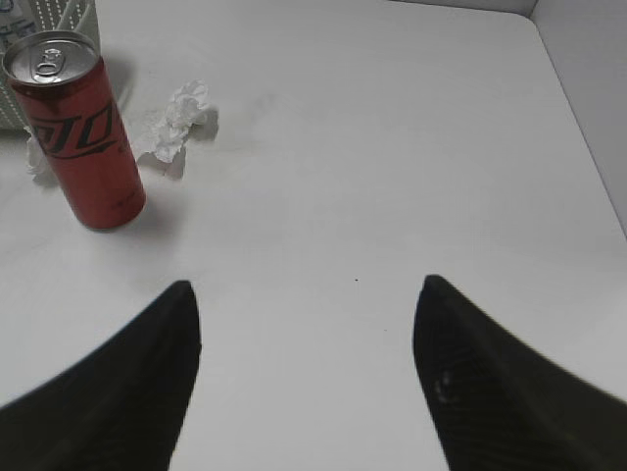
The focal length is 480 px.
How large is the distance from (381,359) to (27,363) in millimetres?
232

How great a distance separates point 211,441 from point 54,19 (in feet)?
1.44

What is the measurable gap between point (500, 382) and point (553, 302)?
1.102 feet

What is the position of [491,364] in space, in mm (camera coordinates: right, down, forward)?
(29, 24, 81)

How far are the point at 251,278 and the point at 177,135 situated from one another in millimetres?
157

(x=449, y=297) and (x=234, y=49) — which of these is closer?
(x=449, y=297)

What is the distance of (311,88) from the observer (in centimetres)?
51.4

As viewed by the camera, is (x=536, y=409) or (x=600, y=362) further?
(x=600, y=362)

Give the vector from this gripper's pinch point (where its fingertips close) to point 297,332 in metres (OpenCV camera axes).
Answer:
(-0.012, 0.056, 0.219)

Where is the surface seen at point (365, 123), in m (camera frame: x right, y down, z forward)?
(0.051, -0.095, 0.487)

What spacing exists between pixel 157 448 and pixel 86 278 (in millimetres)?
296

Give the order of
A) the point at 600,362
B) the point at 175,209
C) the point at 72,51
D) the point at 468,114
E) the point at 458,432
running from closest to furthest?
1. the point at 458,432
2. the point at 72,51
3. the point at 600,362
4. the point at 175,209
5. the point at 468,114

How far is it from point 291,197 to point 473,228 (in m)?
0.16

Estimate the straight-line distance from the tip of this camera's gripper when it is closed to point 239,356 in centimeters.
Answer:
22.2

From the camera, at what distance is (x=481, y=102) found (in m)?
0.52

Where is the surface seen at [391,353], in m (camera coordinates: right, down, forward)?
(0.053, 0.095, 0.336)

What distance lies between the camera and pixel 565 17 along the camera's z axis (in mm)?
562

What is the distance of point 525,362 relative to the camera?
3.20 inches

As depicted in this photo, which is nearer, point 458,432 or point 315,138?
point 458,432

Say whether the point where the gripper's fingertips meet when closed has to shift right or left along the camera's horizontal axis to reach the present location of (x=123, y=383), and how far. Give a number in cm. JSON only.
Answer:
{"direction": "left", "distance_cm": 2.9}

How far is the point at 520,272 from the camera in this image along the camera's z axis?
38.7 centimetres

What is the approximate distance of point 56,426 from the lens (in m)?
0.06

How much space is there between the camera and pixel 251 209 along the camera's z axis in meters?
0.41

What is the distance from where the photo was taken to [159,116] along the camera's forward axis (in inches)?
18.34

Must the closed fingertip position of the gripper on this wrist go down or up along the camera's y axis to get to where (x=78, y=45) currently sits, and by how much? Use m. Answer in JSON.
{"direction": "up", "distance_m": 0.130}

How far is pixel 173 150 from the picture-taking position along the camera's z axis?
1.372 ft

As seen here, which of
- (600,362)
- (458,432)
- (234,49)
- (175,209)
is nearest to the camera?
(458,432)
